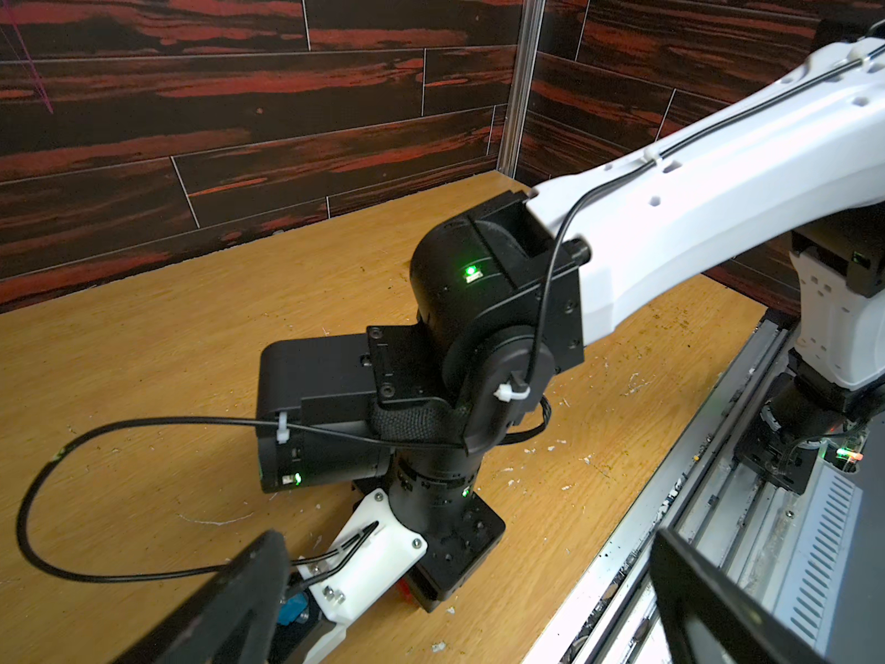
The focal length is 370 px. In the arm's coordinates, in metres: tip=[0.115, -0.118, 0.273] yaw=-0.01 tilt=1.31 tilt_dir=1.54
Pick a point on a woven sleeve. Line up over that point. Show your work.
Woven sleeve: at (410, 422)
Spot straight below the gripper: below the image
Offset right in the image ≈ -0.020 m
Offset up in the image ≈ 0.065 m
Image right, in the arm's axes = (cos(yaw), sin(yaw)) = (cos(-0.01), sin(-0.01)) = (1.000, -0.010)
Image up, in the arm's axes = (-sin(yaw), cos(yaw)) = (0.010, 1.000)
Move = offset right × image right + offset up × image up = -0.020 × (1.000, -0.010) + 0.065 × (0.010, 1.000) = (-0.019, 0.065) m
New position = tip + move = (0.115, -0.118) + (-0.019, 0.065) = (0.096, -0.053) m
Distance to move = √((-0.019)² + 0.065²) = 0.068 m
Lined up before moving (within 0.02 m)? 0.068 ≥ 0.02, so no
